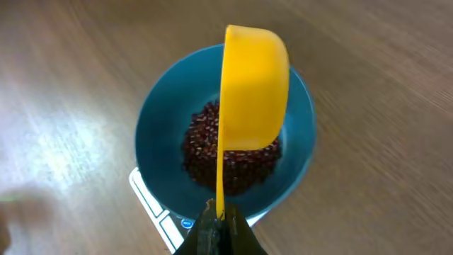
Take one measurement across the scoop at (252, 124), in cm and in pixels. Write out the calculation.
Real size ~ 2.7 cm
Edge pixels: (219, 122), (280, 126)
Size in the image = sqrt((280 - 219)**2 + (126 - 122)**2) = 61 px
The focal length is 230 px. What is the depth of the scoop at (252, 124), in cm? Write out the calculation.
Depth = focal length * real size / size in the image = 230 * 2.7 / 61 = 10.2 cm
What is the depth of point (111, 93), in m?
0.388
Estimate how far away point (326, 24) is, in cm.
32.4
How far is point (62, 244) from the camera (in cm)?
32.7
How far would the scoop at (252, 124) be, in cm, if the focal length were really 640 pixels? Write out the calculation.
Depth = focal length * real size / size in the image = 640 * 2.7 / 61 = 28.3 cm
